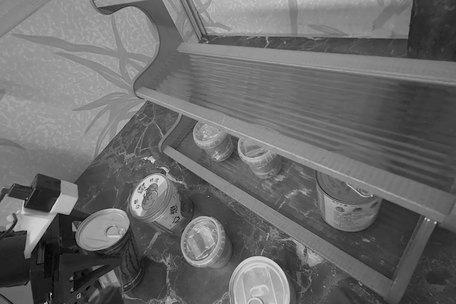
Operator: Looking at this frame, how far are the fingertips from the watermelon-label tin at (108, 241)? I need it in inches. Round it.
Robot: roughly 11 inches
